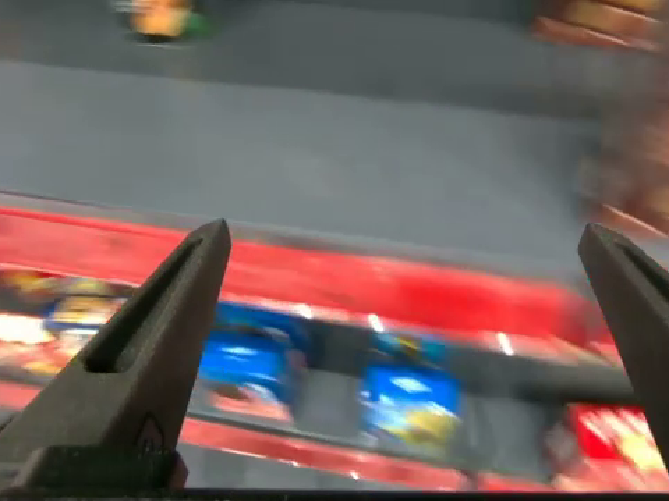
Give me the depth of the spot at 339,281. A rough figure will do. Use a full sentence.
The z-distance from the camera to the spot at 339,281 is 0.25m.
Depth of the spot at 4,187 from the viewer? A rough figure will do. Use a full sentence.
The range from the camera to the spot at 4,187 is 0.29m.
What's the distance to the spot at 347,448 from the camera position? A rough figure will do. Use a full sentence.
The spot at 347,448 appears at a camera distance of 0.57m.
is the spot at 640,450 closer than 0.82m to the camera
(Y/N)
Y.
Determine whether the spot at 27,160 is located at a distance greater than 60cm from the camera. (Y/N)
N.
